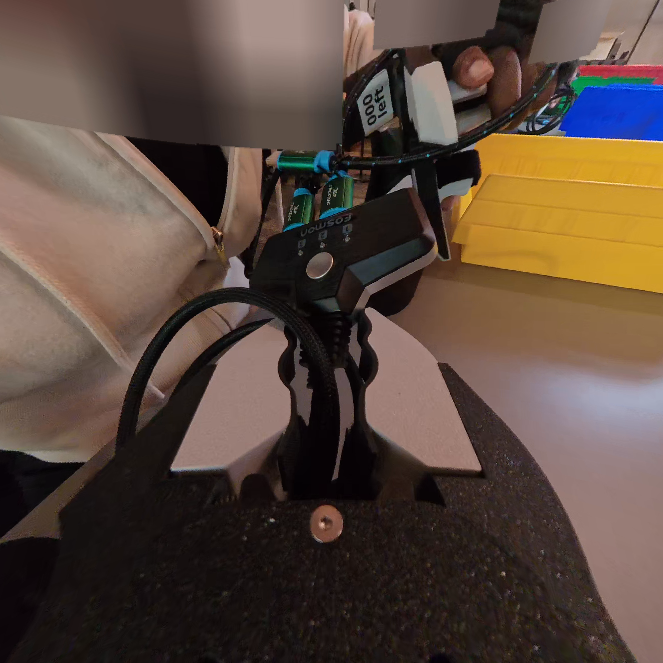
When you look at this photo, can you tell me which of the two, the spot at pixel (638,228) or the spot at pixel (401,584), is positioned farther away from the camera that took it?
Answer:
The spot at pixel (638,228).
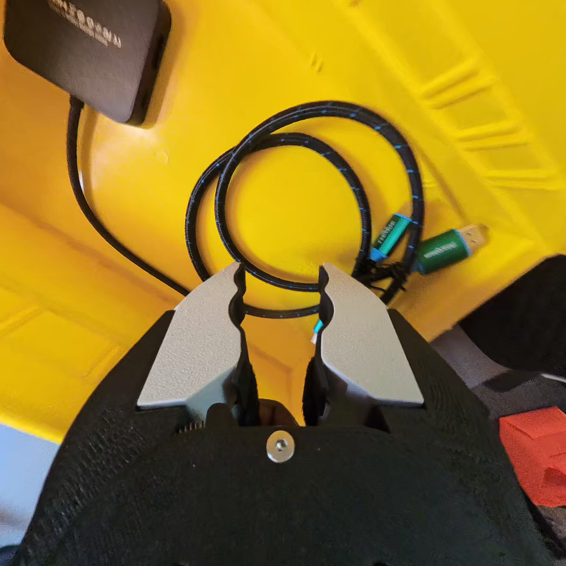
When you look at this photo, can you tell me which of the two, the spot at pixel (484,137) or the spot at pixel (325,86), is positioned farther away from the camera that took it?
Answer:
The spot at pixel (325,86).
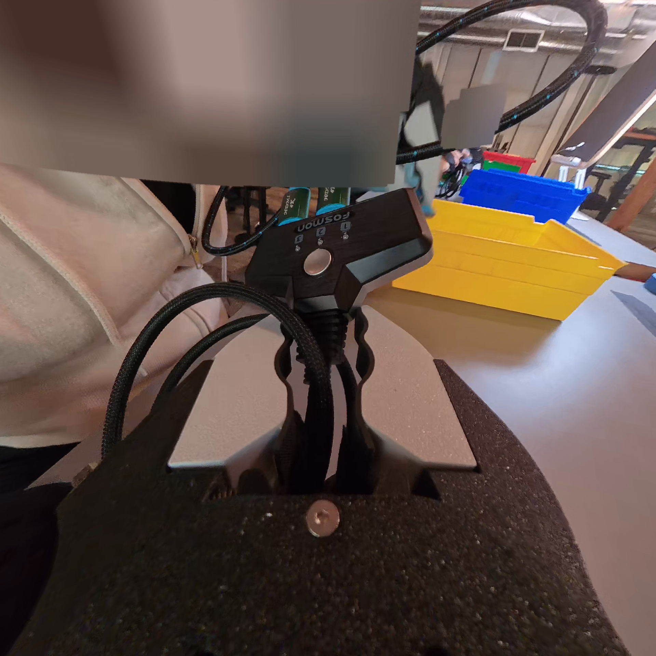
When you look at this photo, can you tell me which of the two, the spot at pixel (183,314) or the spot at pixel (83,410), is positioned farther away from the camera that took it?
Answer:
The spot at pixel (183,314).
